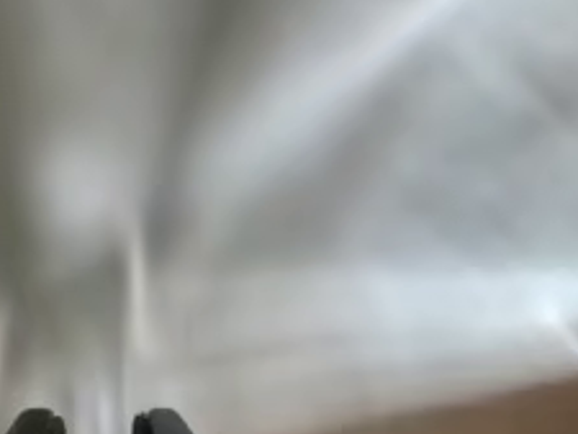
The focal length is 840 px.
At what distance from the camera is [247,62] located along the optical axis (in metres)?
0.136

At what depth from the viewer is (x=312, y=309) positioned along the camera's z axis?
0.200 m

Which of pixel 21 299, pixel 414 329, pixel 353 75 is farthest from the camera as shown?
pixel 414 329

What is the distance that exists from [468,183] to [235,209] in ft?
0.144

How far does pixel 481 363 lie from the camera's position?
0.753ft

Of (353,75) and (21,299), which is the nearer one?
(353,75)

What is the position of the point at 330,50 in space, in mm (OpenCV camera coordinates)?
(6, -27, 136)

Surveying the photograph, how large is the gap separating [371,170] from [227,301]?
0.168 ft

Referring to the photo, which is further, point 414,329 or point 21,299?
point 414,329

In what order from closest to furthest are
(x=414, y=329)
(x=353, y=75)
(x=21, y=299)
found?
1. (x=353, y=75)
2. (x=21, y=299)
3. (x=414, y=329)

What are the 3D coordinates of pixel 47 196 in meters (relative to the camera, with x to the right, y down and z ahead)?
(-0.046, -0.004, 0.156)

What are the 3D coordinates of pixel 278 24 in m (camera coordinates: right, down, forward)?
(-0.002, -0.030, 0.130)

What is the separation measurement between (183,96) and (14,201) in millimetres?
43

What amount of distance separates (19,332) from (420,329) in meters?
0.096

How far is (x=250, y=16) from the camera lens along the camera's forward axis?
0.128 metres

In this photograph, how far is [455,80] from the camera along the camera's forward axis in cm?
14.6

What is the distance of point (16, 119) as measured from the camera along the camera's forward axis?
0.138 metres

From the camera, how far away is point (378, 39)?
0.136 meters

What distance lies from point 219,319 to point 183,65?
81mm

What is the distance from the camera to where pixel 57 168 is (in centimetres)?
15.0

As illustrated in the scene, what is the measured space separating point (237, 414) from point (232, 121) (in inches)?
4.80

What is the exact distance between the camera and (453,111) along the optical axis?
0.498 ft
